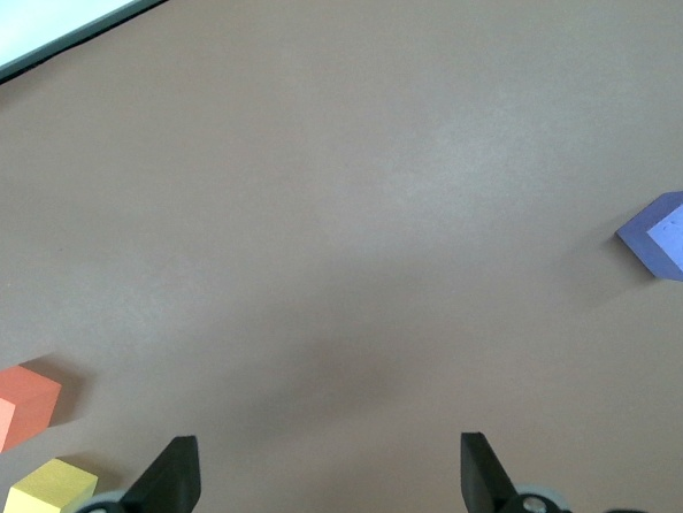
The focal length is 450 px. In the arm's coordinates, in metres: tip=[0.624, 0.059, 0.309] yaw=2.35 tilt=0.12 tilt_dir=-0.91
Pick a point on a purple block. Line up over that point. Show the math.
Purple block: pixel (681, 235)
Where the gripper would land: (384, 304)
Gap right in the image: about 0.260 m
Gap up in the image: about 0.070 m
Image right, in the arm's axes = (cos(yaw), sin(yaw)) = (cos(2.35), sin(2.35)) = (-0.703, 0.711)
Image up, in the arm's axes = (-sin(yaw), cos(yaw)) = (-0.711, -0.703)
Move = gap right * image right + gap up * image up = 0.260 * (-0.703, 0.711) + 0.070 * (-0.711, -0.703) = (-0.233, 0.136) m
New position = tip + move = (0.624, 0.059) + (-0.233, 0.136) = (0.391, 0.195) m
Distance to move = sqrt((-0.233)^2 + 0.136^2) = 0.270 m
Already lined up (within 0.02 m)? 0.270 >= 0.02, so no
